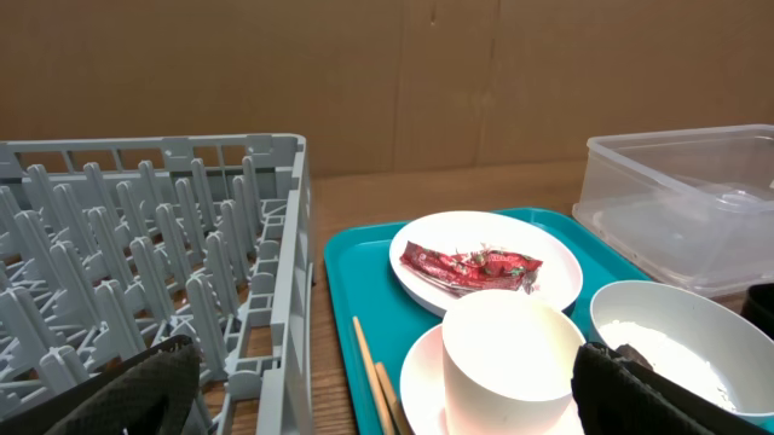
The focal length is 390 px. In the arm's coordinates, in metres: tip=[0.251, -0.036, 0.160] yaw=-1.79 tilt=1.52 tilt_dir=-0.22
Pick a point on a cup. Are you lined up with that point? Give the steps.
Cup: pixel (508, 355)
Spot straight below the gripper: below the image
Error right in the image: about 0.067 m
Error up in the image: about 0.077 m
Image right, in the arm's axes = (cos(yaw), sin(yaw)) = (cos(-1.79), sin(-1.79)) = (-0.217, -0.976)
Image up, in the arm's axes = (-sin(yaw), cos(yaw)) = (0.976, -0.217)
Move = error right * image right + error up * image up = 0.067 * (-0.217, -0.976) + 0.077 * (0.976, -0.217) = (0.061, -0.082) m
Goal = tip + move = (0.251, -0.036) + (0.061, -0.082) = (0.312, -0.118) m
Distance to move = sqrt(0.061^2 + (-0.082)^2) = 0.102 m
Lined up (within 0.02 m)? 0.102 >= 0.02, so no
